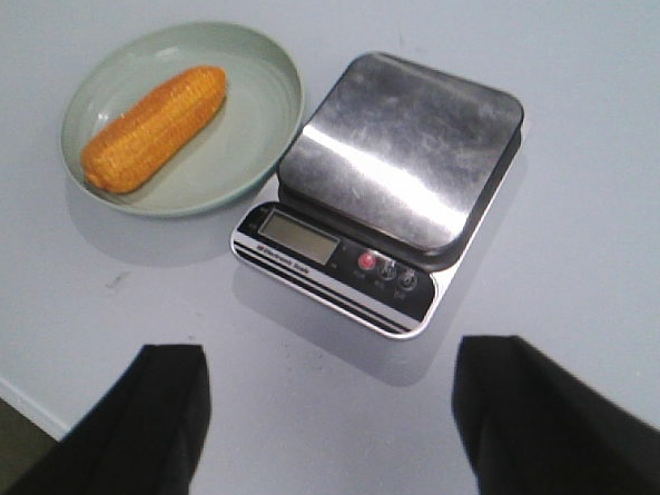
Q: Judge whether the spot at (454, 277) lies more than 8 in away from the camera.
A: Yes.
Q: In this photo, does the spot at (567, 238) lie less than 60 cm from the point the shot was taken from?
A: Yes.
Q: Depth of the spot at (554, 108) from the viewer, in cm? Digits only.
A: 43.3
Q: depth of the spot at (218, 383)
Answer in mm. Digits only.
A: 350
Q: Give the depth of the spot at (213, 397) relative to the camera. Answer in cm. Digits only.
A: 34.5
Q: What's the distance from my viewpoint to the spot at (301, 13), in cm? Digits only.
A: 51.8
